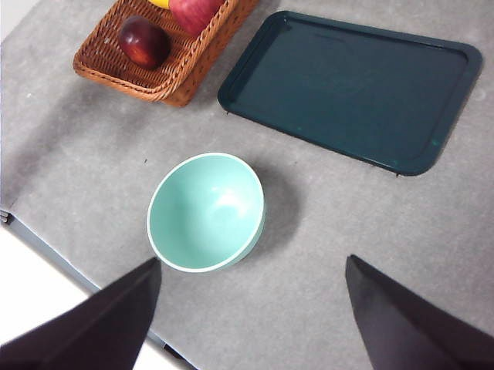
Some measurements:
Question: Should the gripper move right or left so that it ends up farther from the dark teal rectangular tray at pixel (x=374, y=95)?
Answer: left

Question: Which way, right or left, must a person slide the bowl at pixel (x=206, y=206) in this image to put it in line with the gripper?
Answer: right

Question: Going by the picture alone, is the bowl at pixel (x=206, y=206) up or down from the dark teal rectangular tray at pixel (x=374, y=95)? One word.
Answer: down

